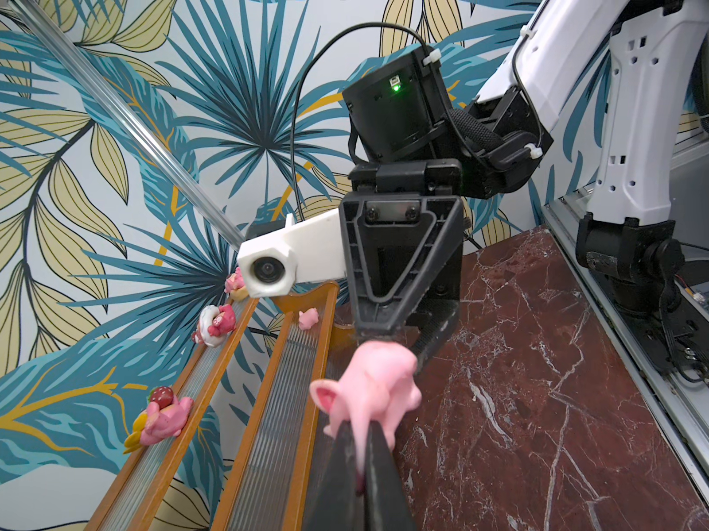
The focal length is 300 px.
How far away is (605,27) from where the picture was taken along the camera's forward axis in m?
0.25

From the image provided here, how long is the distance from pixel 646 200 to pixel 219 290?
83.7 cm

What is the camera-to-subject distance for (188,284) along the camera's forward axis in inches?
28.94

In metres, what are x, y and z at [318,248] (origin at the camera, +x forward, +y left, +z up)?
(0.200, 0.024, 0.010)

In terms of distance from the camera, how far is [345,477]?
69 mm

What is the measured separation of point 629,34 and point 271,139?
62.7 cm

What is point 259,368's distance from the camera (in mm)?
807

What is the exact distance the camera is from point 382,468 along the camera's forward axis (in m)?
0.07

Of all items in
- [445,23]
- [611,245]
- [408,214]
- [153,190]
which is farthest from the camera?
[153,190]

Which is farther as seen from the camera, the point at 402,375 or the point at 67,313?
the point at 67,313

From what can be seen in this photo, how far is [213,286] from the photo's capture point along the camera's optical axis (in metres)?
0.79

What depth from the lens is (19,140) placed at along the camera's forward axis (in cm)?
56.7

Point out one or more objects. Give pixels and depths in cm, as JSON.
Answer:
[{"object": "piglet", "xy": [371, 390], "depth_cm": 9.1}]

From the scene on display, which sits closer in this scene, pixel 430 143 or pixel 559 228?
pixel 430 143

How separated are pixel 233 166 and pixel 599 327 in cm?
81.4

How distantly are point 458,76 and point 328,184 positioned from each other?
350mm

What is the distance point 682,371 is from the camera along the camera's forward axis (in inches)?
13.09

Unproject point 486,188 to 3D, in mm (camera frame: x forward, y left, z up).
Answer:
(237, -106, 58)
